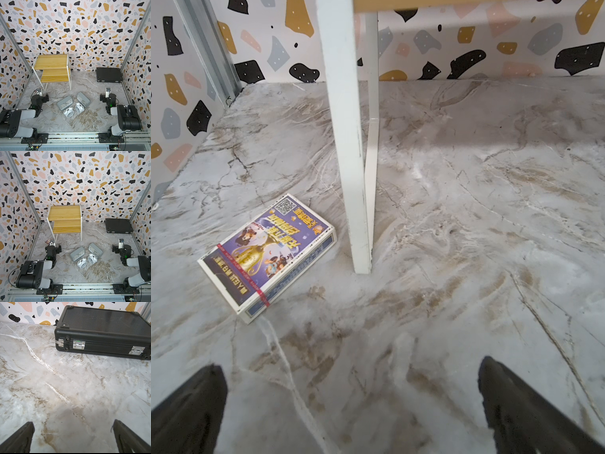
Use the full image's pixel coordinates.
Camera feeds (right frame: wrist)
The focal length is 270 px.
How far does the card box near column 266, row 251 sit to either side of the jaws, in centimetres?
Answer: 6.3 centimeters left
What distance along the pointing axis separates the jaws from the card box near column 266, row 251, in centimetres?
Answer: 10.5 centimeters
